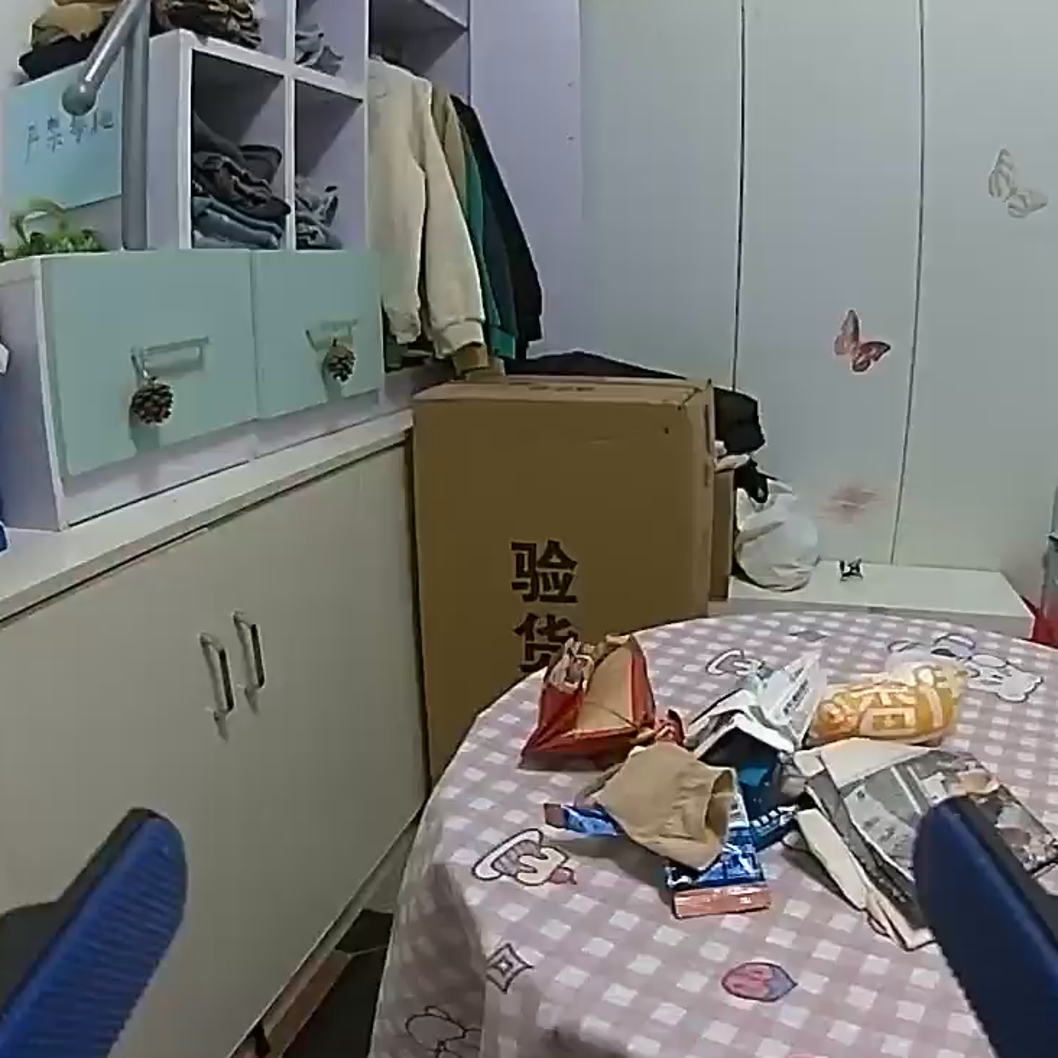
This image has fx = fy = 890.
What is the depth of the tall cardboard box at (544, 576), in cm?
142.5
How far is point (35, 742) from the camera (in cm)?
70.4
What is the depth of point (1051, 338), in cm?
167.3
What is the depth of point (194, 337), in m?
1.023
